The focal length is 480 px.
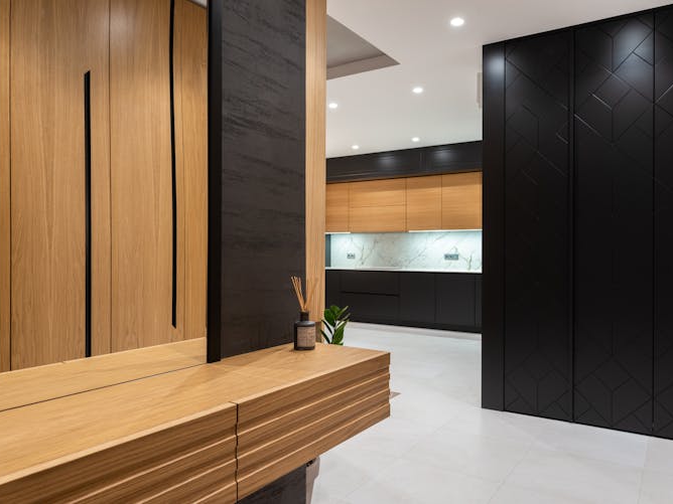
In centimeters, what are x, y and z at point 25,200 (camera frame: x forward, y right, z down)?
(90, -57, -9)

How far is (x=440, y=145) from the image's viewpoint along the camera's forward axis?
6.65 m

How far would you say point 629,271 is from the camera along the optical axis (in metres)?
2.89

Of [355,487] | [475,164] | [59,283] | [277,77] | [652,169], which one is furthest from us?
[475,164]

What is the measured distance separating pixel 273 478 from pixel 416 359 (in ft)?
13.1

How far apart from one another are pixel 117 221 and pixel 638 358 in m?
3.00

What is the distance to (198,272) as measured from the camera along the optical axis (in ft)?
4.47

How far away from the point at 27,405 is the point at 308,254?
1.38 meters

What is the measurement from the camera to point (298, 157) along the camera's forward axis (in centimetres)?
175

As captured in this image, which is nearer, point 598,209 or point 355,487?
point 355,487

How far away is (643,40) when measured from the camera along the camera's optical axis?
2.85m

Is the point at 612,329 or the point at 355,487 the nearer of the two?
the point at 355,487

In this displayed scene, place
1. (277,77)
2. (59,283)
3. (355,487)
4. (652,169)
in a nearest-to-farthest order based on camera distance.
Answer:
1. (59,283)
2. (277,77)
3. (355,487)
4. (652,169)

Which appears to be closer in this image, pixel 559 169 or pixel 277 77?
pixel 277 77

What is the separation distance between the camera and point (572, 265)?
3.06 m

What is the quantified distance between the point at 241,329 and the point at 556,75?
9.01ft

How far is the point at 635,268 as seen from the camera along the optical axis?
2873mm

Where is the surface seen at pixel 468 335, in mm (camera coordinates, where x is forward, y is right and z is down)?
(6299, 1752, 1105)

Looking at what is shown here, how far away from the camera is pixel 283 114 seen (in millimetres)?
1679

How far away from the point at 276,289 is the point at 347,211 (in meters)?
6.07

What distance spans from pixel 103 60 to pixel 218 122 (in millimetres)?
395

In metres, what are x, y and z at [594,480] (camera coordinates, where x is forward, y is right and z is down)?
(2.31, 1.26, 1.12)

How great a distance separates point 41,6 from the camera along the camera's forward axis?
37.1 inches
